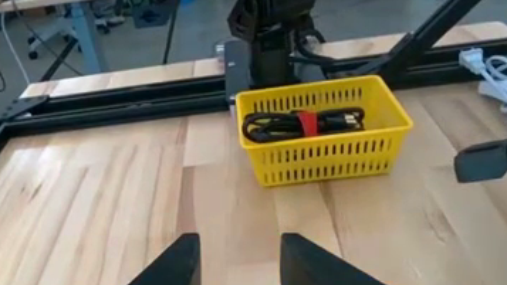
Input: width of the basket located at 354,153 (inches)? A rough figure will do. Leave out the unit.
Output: 6
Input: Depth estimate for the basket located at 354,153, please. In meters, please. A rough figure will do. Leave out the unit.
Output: 0.42
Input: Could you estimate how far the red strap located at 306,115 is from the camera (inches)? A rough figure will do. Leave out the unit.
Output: 17
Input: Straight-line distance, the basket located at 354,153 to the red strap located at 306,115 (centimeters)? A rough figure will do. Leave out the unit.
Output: 6
